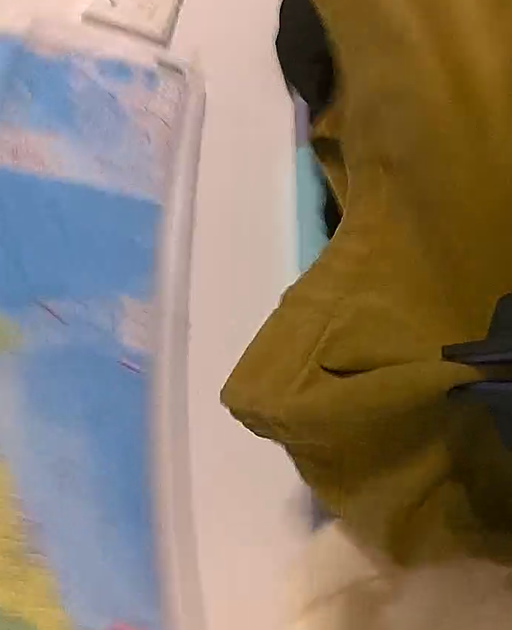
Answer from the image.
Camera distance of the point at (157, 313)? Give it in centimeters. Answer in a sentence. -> That's 28.5 cm.
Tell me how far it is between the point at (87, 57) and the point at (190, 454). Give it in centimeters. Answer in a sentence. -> It's about 31.8 cm.
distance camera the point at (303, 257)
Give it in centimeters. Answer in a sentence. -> I'd say 35.7 cm.
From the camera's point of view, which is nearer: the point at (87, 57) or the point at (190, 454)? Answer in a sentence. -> The point at (190, 454) is the nearer one.
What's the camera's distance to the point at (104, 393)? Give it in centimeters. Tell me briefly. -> 24.8 cm or so.
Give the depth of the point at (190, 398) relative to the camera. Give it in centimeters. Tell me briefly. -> Roughly 27.7 cm from the viewpoint.
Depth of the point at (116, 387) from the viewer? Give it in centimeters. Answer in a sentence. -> The depth is 25.3 cm.
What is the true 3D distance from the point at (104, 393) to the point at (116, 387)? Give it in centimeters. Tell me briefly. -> Looks like 0.9 cm.
